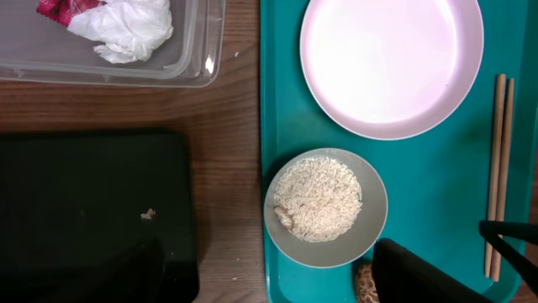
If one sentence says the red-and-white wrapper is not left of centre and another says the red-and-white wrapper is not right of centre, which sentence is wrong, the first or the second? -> the first
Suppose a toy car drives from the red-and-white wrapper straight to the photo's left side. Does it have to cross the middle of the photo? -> no
